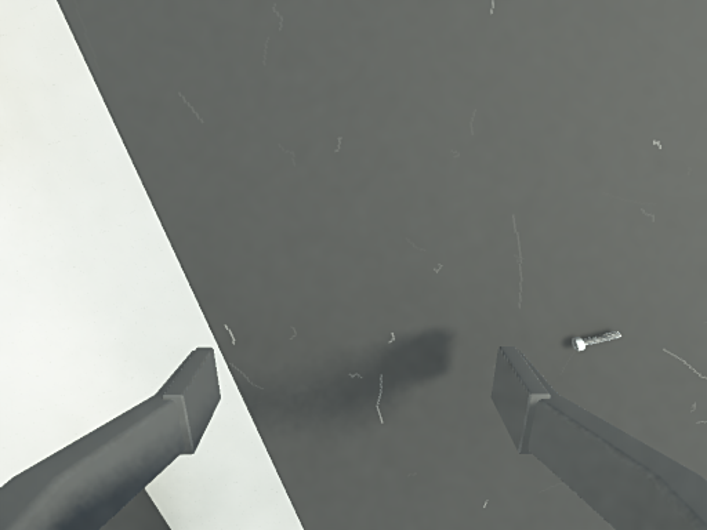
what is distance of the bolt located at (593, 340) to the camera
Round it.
The depth is 6 inches.
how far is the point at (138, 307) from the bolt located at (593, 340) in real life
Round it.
My estimate is 45 inches.
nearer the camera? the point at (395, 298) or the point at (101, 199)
I'd say the point at (395, 298).
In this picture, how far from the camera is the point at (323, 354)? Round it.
I'd estimate 6 inches.
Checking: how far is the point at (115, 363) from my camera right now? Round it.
The depth is 44 inches.
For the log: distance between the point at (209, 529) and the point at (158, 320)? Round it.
It comes to 34 inches.
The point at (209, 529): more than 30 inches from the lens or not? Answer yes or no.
yes
